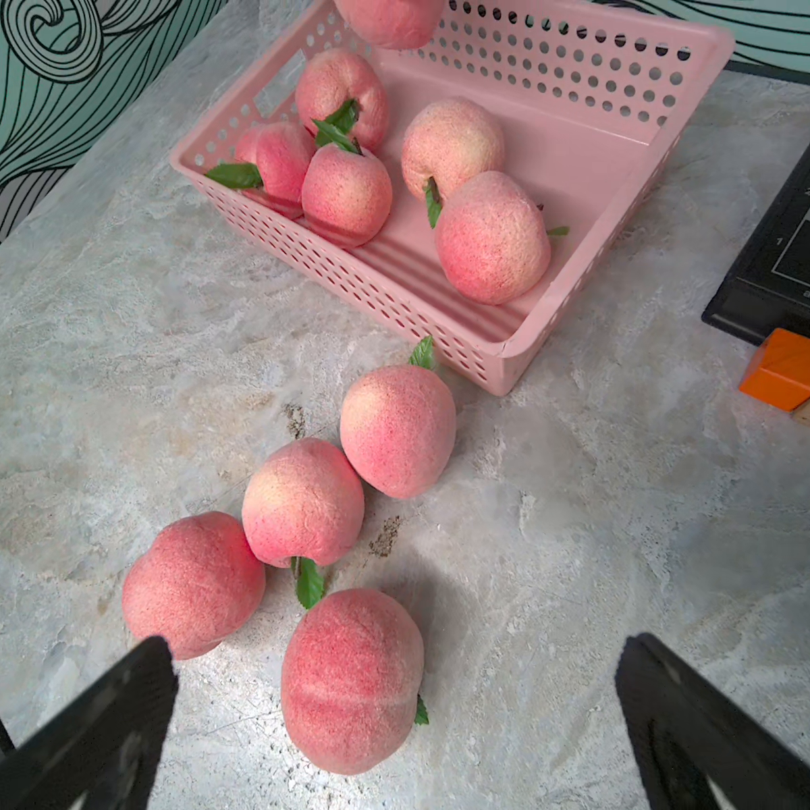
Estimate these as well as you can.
### Is the orange cube at (792,361)'s center x pixel coordinate greater than the peach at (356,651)'s?
[A] yes
[B] no
A

### Reading the objects left to right like words in a sentence, does the orange cube at (792,361) come after or before the peach?
[A] before
[B] after
B

